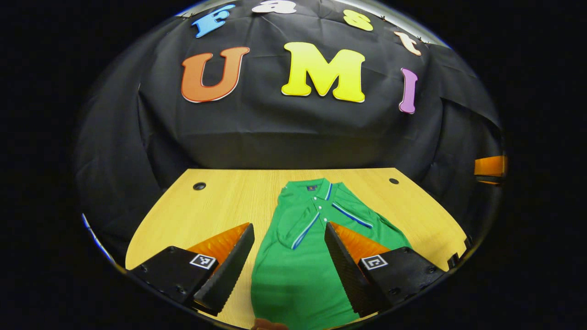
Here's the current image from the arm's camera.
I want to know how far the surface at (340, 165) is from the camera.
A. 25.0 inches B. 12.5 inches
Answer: A
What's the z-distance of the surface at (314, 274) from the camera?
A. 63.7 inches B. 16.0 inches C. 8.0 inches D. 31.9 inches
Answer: C
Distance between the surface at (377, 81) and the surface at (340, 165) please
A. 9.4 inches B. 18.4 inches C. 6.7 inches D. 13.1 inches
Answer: B
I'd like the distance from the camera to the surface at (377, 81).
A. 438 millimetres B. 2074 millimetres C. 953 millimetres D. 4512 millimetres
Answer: A
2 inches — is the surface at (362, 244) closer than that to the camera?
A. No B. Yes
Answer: A
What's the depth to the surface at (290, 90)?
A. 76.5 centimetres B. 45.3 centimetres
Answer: B
